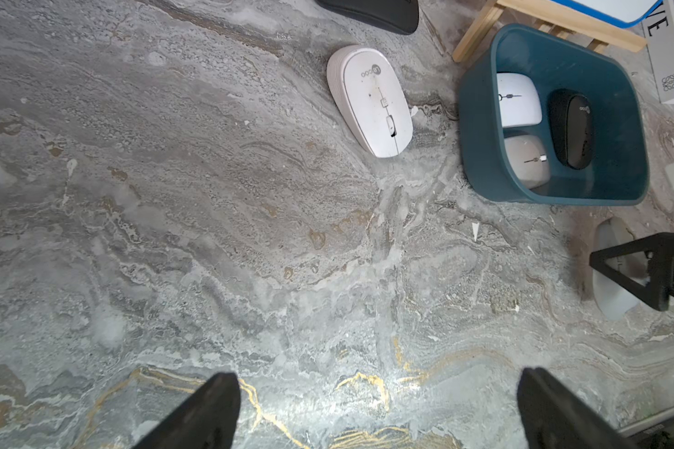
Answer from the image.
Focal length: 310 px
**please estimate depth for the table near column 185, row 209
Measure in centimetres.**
I'd estimate 21.4cm.

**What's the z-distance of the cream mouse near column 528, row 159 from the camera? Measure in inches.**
It's 12.9in away.

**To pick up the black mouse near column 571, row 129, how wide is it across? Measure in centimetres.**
Approximately 5.4cm.

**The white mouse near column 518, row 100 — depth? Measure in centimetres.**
It's 33.1cm away.

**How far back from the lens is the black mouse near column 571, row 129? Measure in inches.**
Its depth is about 14.6in.

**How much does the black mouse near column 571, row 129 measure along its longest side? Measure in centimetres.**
Best guess, 9.3cm.

